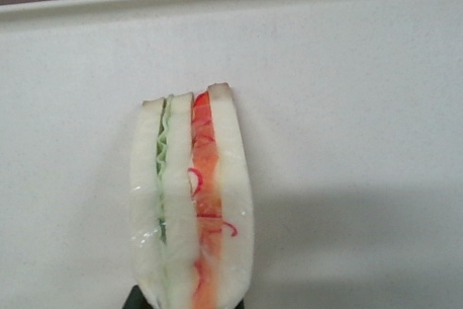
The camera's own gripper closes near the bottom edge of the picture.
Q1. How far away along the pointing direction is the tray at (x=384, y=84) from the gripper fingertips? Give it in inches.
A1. 2.2 inches or so.

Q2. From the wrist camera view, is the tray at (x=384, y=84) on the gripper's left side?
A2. No

